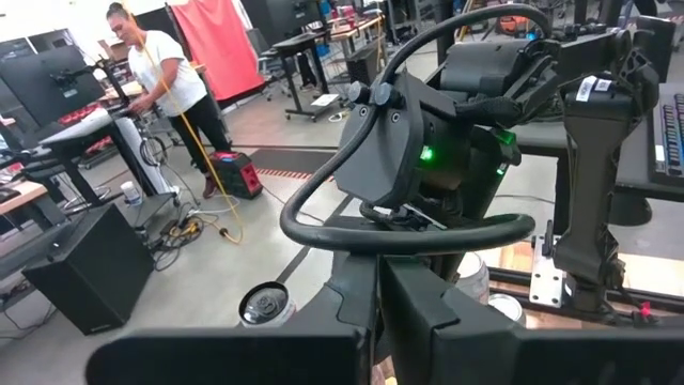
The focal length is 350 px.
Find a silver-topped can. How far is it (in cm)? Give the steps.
Position in the image: (267, 308)
Endpoints: (239, 304), (294, 304)
Apparent size = 294 - 239 = 55 px
Real size ≈ 6.0 cm
Depth = focal length · real size / apparent size = 350 · 6.0 / 55 = 38.2 cm
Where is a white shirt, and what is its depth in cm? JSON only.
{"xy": [188, 91], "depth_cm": 263.5}
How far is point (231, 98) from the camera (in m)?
5.491
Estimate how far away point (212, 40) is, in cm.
507.8
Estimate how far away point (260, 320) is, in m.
0.341
